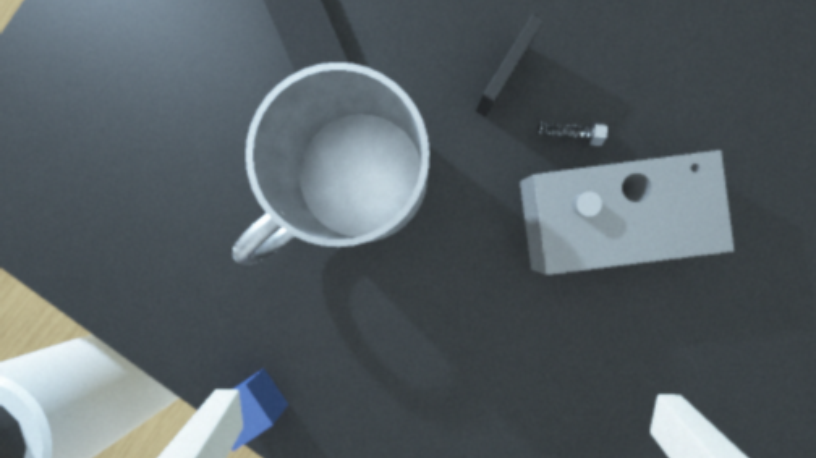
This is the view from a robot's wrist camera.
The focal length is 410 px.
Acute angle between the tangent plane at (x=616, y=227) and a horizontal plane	0°
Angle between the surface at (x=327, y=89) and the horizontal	90°
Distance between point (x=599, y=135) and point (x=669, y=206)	5.7 centimetres
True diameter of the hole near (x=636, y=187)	1.7 centimetres
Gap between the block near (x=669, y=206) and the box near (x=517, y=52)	4.6 centimetres
